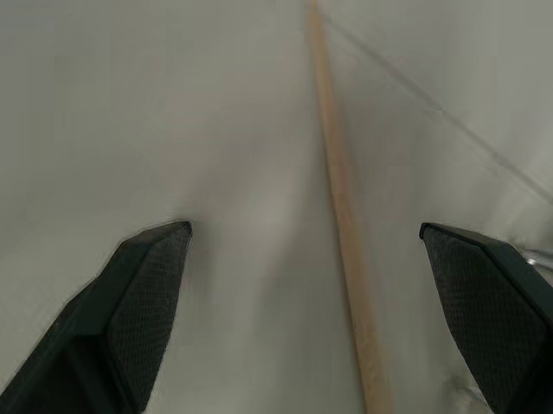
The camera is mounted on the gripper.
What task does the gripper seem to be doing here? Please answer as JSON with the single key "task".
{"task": "reaching to grasp a light brown stick"}
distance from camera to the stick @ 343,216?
The stick @ 343,216 has a depth from the camera of 119 mm.
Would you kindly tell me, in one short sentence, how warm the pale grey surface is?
I can't tell the surface's temperature from a photo.
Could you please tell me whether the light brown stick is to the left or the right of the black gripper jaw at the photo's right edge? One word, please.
Left
